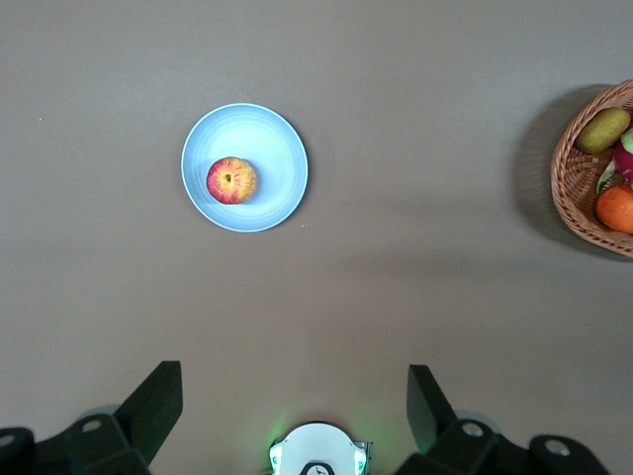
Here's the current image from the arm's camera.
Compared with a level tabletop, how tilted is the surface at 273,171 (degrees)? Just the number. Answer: 3
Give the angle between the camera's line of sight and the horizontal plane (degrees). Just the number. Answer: 76
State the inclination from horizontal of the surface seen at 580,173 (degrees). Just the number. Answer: 5
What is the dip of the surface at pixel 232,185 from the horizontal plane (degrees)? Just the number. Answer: 7
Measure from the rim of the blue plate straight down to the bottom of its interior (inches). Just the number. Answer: 0.8
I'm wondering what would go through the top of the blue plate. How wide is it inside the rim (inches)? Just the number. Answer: 7.3
